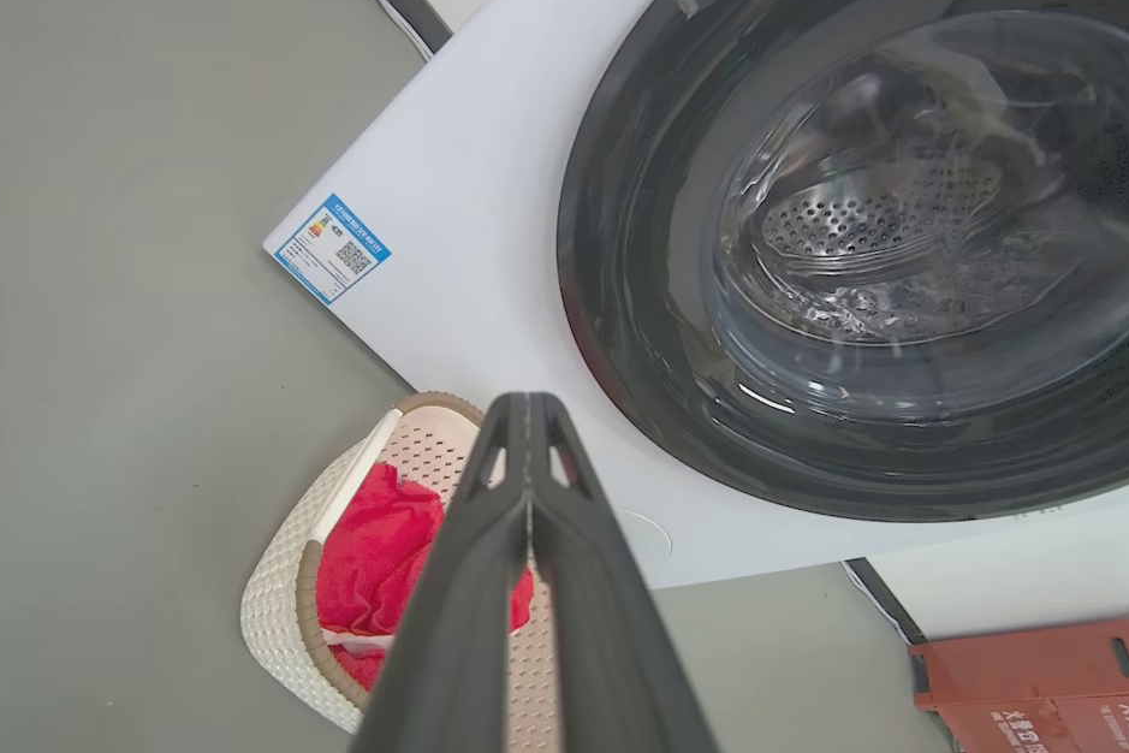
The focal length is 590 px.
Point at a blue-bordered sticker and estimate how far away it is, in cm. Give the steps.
Pixel: (332, 252)
Edge pixels: (302, 223), (359, 279)
Size in pixels = √((359 − 302)² + (279 − 223)²) = 80 px
True size ≈ 7.1 cm
Distance = focal length × true size / size in pixels = 590 × 7.1 / 80 = 52.4 cm
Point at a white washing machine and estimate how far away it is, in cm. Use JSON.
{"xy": [824, 188], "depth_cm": 42.6}
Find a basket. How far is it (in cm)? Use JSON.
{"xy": [419, 440], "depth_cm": 54.8}
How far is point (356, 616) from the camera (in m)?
0.50
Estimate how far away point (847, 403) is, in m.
0.54
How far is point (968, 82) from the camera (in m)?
0.35
